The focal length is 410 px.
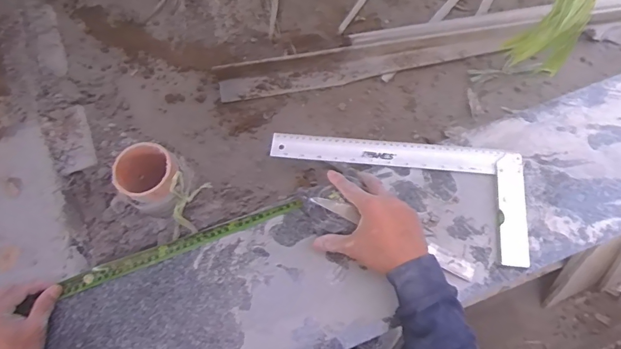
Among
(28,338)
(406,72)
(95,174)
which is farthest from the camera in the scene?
(406,72)

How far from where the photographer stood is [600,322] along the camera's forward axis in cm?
160.8

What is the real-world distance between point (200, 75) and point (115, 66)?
0.178 meters

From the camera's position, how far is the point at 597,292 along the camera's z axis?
1674 millimetres

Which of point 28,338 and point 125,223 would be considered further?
point 125,223

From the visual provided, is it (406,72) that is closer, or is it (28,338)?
(28,338)

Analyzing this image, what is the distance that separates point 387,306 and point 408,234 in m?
0.112

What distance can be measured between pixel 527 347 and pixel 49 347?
67.39 inches

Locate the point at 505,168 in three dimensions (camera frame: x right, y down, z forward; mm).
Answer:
(273, -8, 576)

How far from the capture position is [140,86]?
793 mm

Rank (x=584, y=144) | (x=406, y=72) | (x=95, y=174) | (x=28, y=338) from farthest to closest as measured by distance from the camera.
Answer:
(x=406, y=72) → (x=95, y=174) → (x=584, y=144) → (x=28, y=338)

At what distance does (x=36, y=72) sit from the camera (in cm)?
72.7

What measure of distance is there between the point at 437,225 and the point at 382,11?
45.6cm

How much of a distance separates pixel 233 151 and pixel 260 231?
0.699 feet

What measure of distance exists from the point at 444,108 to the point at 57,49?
75.6 cm

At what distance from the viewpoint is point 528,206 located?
1.853 feet

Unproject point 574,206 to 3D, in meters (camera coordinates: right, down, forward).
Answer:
(0.361, 0.044, 0.563)

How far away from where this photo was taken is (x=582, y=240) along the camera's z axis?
21.41 inches

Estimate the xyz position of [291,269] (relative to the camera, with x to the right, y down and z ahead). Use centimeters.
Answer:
(-2.5, 12.7, 55.0)

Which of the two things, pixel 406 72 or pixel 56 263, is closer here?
pixel 56 263

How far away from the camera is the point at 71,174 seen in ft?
2.206

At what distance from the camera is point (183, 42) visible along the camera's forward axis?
822 millimetres

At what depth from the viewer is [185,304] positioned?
1.767ft
